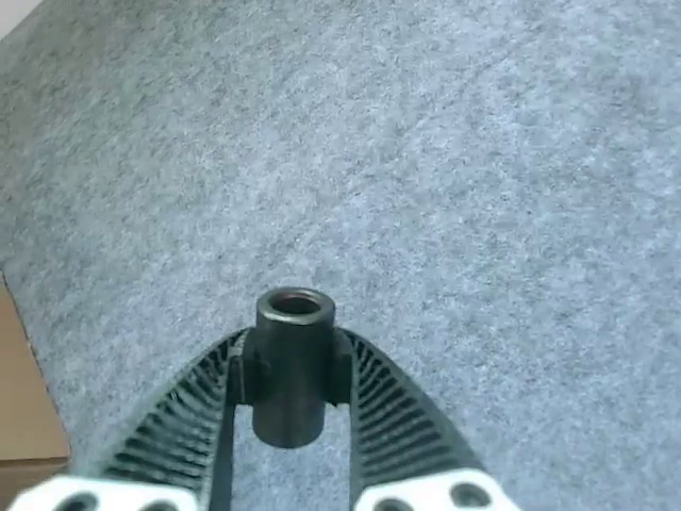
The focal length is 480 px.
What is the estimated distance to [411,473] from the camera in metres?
0.081

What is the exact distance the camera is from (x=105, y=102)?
0.939ft

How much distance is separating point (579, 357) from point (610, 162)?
71mm

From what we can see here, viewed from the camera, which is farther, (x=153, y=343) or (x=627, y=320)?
(x=153, y=343)

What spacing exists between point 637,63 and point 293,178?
144 mm

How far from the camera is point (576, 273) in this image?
16.7 cm

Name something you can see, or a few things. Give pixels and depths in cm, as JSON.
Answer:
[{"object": "black sleeve", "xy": [293, 373], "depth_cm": 11.4}]

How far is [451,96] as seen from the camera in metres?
0.207

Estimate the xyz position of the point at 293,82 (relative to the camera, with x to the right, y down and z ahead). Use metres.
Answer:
(-0.020, -0.083, 0.241)

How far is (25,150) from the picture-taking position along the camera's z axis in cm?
29.7

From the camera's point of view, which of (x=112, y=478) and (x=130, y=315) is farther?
(x=130, y=315)

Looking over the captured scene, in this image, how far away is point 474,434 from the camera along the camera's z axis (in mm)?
162

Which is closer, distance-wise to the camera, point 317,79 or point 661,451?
point 661,451

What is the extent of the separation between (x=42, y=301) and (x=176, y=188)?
0.091m

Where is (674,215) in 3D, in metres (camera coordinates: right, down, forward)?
(0.114, -0.011, 0.162)

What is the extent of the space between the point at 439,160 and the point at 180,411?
146 millimetres

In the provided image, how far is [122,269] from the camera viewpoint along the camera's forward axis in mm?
238

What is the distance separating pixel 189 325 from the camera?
21.4 centimetres
